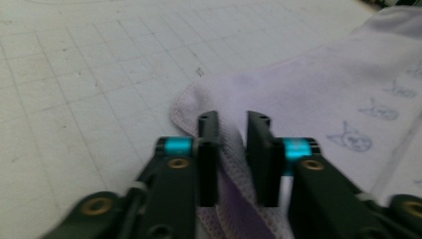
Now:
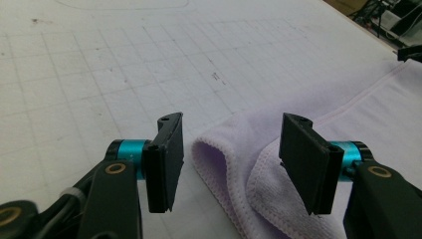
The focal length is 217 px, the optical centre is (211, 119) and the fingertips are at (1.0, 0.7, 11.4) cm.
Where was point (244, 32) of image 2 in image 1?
[233, 19]
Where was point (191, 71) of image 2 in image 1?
[172, 68]
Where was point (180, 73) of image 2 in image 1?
[159, 71]
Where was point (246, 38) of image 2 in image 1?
[235, 25]
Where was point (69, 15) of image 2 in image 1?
[32, 12]
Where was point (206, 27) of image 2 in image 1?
[190, 16]
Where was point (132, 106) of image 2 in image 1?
[103, 113]
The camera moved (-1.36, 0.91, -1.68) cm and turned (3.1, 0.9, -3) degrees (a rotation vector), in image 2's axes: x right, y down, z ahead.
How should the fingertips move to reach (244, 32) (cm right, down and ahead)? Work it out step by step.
In image 1: (233, 19)
Lens distortion: small
Corrected for the turn = (233, 19) rotated by (-3.1, -0.9, 3) degrees = (234, 34)
Shift in x = 234 - 244 = -10 px
Pixels from centre = 234 - 211 = 23 px
Depth = (focal length * move right - pixels from centre * move ahead) / shift = (217 * (-1.36) - 23 * (-1.68)) / (-10) = (-295.12 - (-38.64)) / (-10) = -256.48 / (-10) = 25.6 cm
Right of the camera = (x - centre x) * depth / focal length = (244 - 211) * 25.6 / 217 = 3.9 cm
Down from the camera = (y - centre y) * depth / focal length = (32 - 119) * 25.6 / 217 = -10.3 cm
From the fingertips = (right, down, depth) - fingertips = (3.9, -10.3, 25.6) - (1.0, 0.7, 11.4) = (2.9, -11.0, 14.2) cm
Between the fingers? no
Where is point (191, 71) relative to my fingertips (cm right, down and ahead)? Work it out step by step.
In image 1: (172, 68)
Lens distortion: small
Corrected for the turn = (172, 68) rotated by (-3.1, -0.9, 3) degrees = (171, 78)
Shift in x = 171 - 191 = -20 px
Pixels from centre = 171 - 211 = -40 px
Depth = (focal length * move right - pixels from centre * move ahead) / shift = (217 * (-1.36) - (-40) * (-1.68)) / (-20) = (-295.12 - 67.2) / (-20) = -362.32 / (-20) = 18.1 cm
Right of the camera = (x - centre x) * depth / focal length = (191 - 211) * 18.1 / 217 = -1.7 cm
Down from the camera = (y - centre y) * depth / focal length = (71 - 119) * 18.1 / 217 = -4.0 cm
From the fingertips = (right, down, depth) - fingertips = (-1.7, -4.0, 18.1) - (1.0, 0.7, 11.4) = (-2.7, -4.7, 6.7) cm
Between the fingers? no
